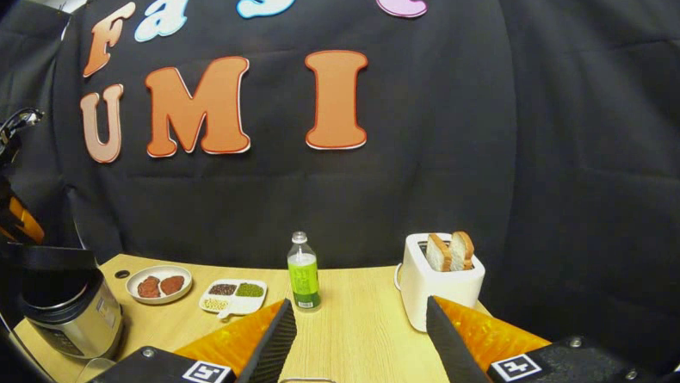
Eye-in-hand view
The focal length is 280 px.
- what depth is the spot at [163, 291] at
(Unit: centimeters)
- approximately 58 centimetres
- how far away is the spot at [313, 336] from the camera in this shot
(Unit: centimeters)
- approximately 48 centimetres
- Please identify which of the spot at [311, 281] and the spot at [351, 373] is nearest the camera.
- the spot at [351, 373]
- Camera distance of the spot at [142, 255] in centimeters?
- approximately 82 centimetres
- Find the depth of the spot at [232, 212]. (Unit: centimeters)
- approximately 78 centimetres
- Kindly provide the distance between the spot at [232, 212] and the spot at [313, 336]. (Unit: centimeters)
- approximately 47 centimetres
- distance the spot at [311, 281] and the spot at [311, 171]
(Unit: centimeters)
- approximately 34 centimetres
- distance from camera to the spot at [311, 171] in centimeters?
- approximately 76 centimetres
